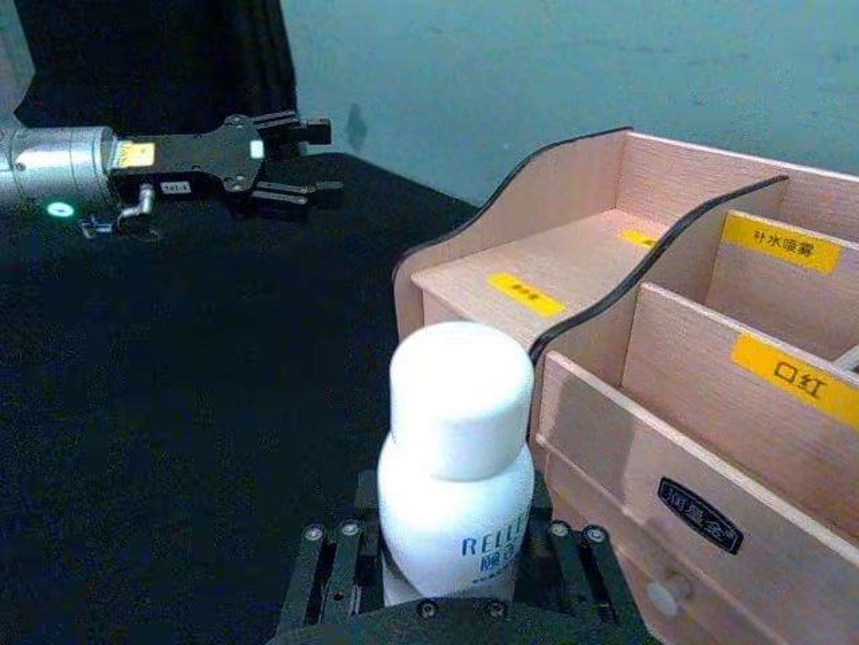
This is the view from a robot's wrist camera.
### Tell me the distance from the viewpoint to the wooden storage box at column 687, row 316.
0.223 m

